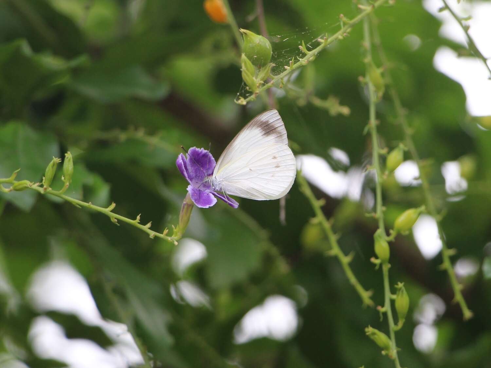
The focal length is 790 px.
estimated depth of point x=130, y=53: 31.3 cm
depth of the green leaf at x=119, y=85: 30.9 cm
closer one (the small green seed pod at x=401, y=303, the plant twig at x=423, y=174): the small green seed pod
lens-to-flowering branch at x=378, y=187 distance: 22.3 cm
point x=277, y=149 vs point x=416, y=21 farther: point x=416, y=21
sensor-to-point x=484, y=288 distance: 34.1 cm
